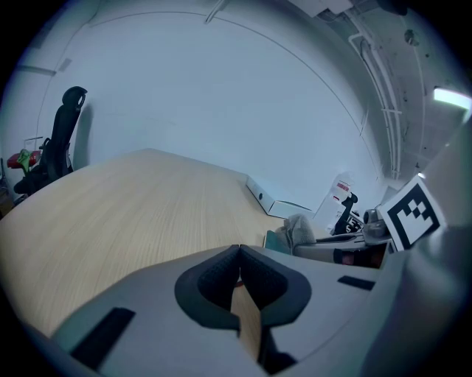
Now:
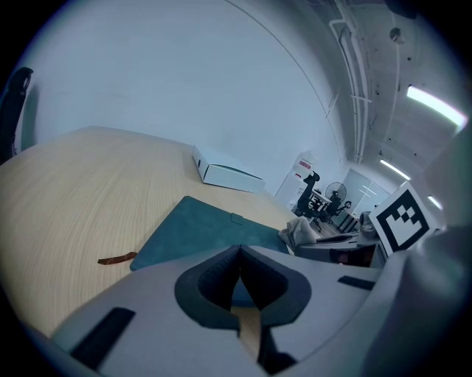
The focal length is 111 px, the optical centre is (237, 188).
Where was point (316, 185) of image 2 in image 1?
[354, 206]
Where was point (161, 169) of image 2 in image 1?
[233, 202]
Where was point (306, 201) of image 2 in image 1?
[344, 224]
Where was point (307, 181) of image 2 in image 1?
[346, 203]
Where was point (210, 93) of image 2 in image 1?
[255, 124]
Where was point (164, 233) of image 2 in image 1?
hidden
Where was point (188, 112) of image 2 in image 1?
[236, 142]
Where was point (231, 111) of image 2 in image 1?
[273, 140]
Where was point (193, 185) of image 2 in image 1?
[262, 218]
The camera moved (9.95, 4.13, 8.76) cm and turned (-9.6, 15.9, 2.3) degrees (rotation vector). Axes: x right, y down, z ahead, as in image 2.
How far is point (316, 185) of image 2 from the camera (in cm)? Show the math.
Same point in image 1: (354, 206)
Lens distortion: too large to triangulate
Estimated depth ≈ 246.5 cm
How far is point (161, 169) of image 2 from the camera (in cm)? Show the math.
Same point in image 1: (233, 202)
Lens distortion: too large to triangulate
Estimated depth ≈ 28.6 cm
